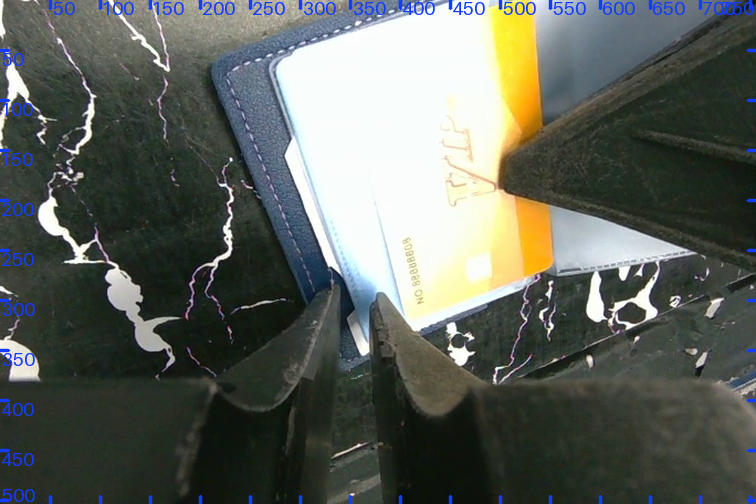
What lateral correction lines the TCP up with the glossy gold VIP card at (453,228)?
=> 3.2 centimeters right
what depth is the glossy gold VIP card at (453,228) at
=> 14.9 centimeters
